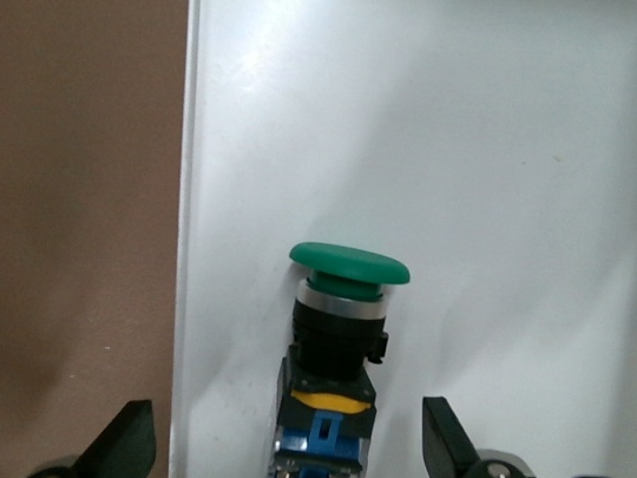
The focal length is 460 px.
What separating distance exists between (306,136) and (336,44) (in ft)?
0.120

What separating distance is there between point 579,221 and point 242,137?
14.0 cm

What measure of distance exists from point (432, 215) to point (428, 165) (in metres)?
0.020

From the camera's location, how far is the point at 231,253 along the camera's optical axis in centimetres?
18.0

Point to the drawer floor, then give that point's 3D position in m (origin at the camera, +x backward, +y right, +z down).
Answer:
(504,131), at (-0.180, 0.073, -0.042)

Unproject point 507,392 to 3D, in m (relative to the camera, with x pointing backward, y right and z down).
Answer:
(-0.192, 0.080, 0.065)

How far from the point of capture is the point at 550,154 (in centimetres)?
18.1

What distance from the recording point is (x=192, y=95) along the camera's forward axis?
0.562 feet

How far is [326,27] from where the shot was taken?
0.172 meters

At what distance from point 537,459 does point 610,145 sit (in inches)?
5.35

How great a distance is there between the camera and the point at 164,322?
0.246m

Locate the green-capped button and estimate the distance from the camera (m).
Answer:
[337, 362], 0.143 m

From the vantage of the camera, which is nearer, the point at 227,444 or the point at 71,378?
the point at 227,444

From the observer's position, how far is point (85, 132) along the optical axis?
0.232 meters

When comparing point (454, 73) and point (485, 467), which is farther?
point (454, 73)

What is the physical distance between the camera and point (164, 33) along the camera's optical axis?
9.05 inches

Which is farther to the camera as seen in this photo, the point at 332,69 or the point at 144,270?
the point at 144,270

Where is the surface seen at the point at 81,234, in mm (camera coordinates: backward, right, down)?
(-238, -124, -3)

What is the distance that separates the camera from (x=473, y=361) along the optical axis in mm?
189
